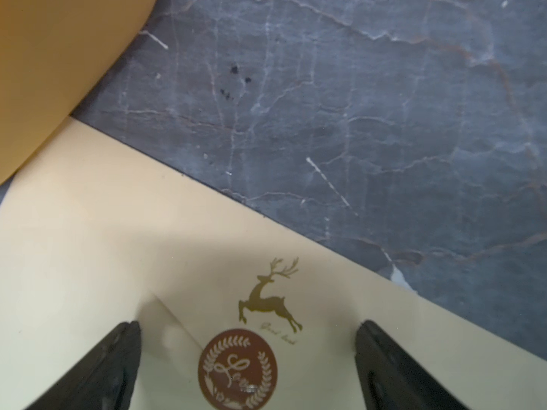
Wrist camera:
State the up/down offset of the beige envelope from the gripper's pointing line in the gripper frame. 0.026 metres up.
Give the straight-line distance between the brown round seal and the tool tip. 0.013 metres.
gripper pushed 0.042 metres where it points... still short of the beige envelope? No.
Is the target, the beige envelope, left or right of where the fingers are? Left.
